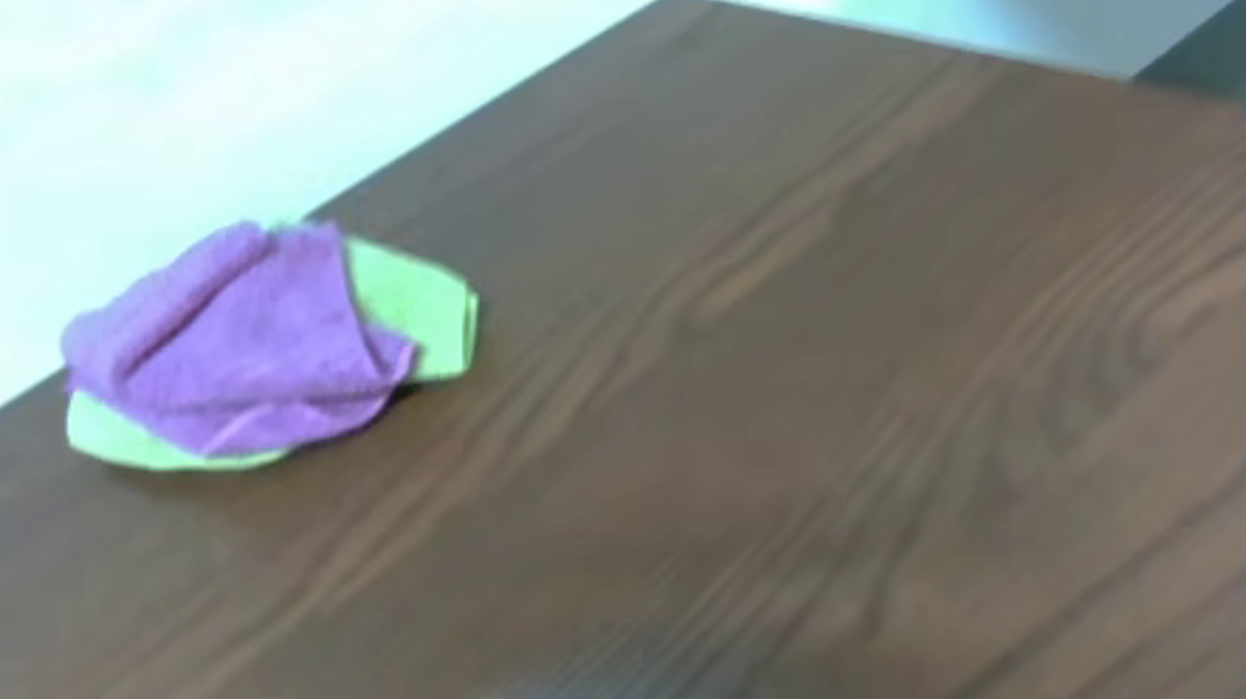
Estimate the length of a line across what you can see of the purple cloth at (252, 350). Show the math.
Real size ~ 12.4 cm
Edges: (139, 422), (349, 290)
Size in pixels = sqrt((349 - 139)**2 + (422 - 290)**2) = 248 px
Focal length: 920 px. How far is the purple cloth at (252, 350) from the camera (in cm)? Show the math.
Distance from the camera = focal length * real size / size in pixels = 920 * 12.4 / 248 = 46.0 cm
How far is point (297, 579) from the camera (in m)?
0.417
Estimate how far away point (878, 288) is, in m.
0.442
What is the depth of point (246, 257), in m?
0.466
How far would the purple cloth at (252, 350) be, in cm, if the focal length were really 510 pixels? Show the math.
Distance from the camera = focal length * real size / size in pixels = 510 * 12.4 / 248 = 25.5 cm
